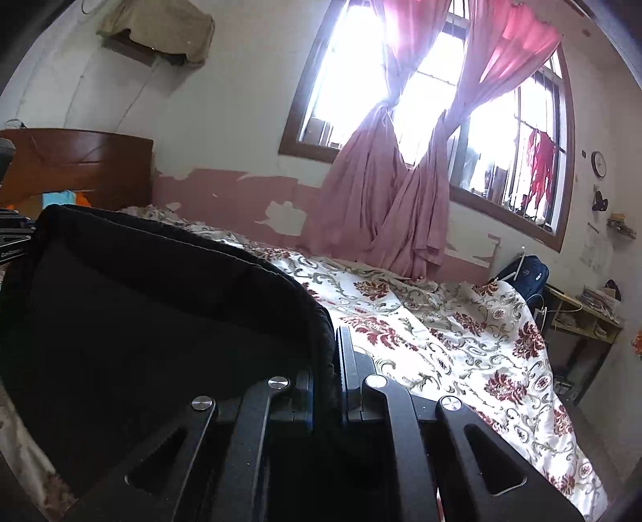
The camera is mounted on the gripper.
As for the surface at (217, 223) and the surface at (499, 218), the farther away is the surface at (217, 223).
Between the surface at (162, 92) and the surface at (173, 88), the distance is 0.08 meters.
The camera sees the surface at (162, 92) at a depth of 1.00 meters.
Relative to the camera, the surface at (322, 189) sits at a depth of 1.13 meters.
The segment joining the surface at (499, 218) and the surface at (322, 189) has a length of 0.93 meters.
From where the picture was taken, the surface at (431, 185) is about 1.01 meters away.
